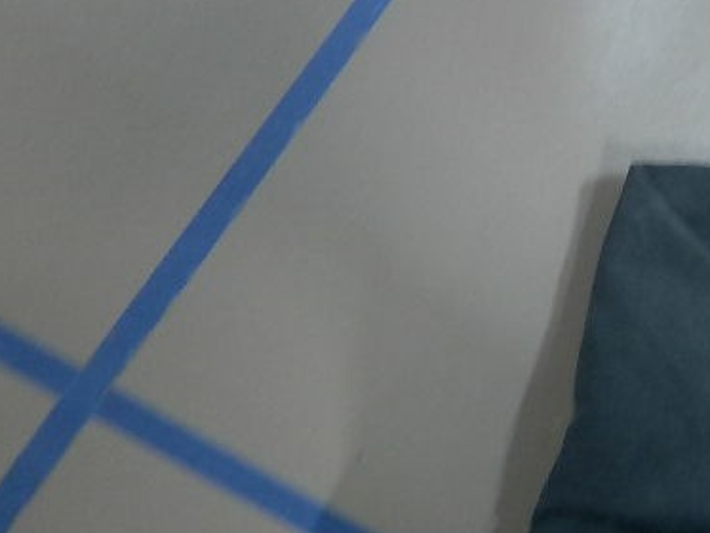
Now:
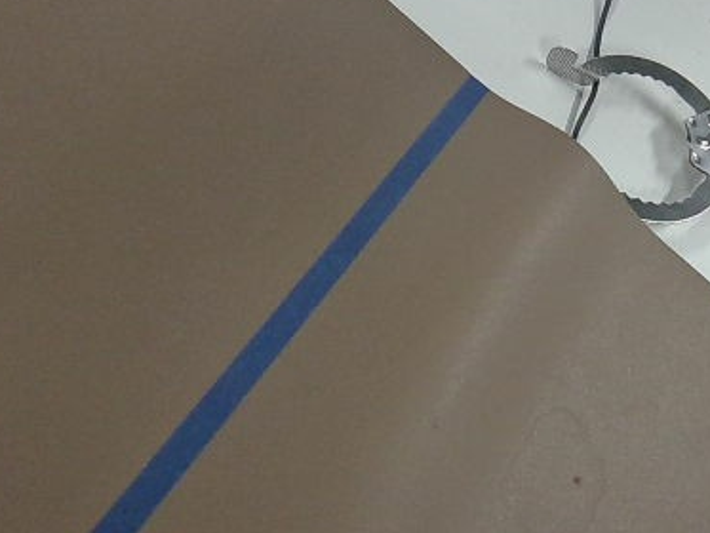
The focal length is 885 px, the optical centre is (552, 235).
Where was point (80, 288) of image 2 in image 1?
out of view
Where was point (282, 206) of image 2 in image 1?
out of view
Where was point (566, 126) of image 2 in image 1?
out of view
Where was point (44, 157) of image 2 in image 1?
out of view
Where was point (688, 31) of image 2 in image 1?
out of view
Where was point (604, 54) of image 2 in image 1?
out of view
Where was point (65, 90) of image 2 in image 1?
out of view
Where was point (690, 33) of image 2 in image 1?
out of view
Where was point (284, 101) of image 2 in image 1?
out of view
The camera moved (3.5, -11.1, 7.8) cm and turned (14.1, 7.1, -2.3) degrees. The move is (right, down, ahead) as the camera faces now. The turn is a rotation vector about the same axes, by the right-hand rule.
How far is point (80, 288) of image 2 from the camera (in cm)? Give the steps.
Match in image 1: out of view, so can't triangulate
Depth ≈ 26.9 cm
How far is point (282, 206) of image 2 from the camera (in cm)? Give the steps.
Match in image 1: out of view, so can't triangulate
Depth ≈ 31.1 cm
